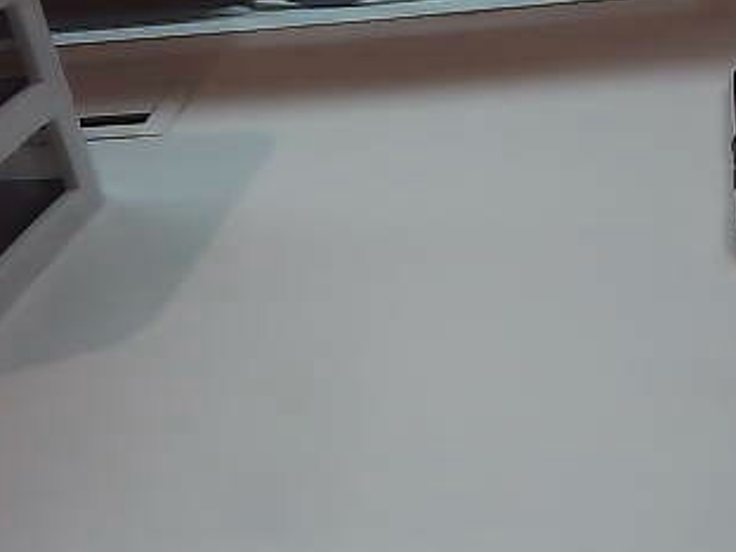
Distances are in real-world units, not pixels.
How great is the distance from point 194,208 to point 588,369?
21.6 cm

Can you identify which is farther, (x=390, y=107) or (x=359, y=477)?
(x=390, y=107)

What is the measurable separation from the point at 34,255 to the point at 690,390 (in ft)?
0.90

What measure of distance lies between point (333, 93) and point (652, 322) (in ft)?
0.91

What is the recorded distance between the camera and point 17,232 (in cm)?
45.5

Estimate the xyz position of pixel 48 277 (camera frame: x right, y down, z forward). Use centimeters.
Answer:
(-13.1, 0.1, 45.4)

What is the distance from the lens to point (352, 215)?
1.516ft

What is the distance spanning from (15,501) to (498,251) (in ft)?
0.64

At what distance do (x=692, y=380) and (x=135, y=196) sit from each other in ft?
0.93

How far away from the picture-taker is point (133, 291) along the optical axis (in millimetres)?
434

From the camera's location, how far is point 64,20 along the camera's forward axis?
697mm

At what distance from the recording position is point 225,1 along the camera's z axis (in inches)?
26.32

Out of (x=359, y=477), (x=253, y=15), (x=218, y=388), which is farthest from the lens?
(x=253, y=15)

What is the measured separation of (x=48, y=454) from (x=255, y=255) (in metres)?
0.13

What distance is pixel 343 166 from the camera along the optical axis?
0.51 meters

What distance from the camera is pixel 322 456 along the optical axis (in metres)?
0.33

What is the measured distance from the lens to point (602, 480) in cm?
30.1

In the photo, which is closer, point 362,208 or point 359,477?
point 359,477

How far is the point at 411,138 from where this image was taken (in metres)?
0.52

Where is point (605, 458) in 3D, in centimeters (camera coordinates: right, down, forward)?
(6.9, 5.3, 30.8)

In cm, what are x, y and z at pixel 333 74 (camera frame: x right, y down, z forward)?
(-1.9, -11.3, 60.8)

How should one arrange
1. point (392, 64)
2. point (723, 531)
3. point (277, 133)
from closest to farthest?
1. point (723, 531)
2. point (277, 133)
3. point (392, 64)

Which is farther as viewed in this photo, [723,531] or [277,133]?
[277,133]
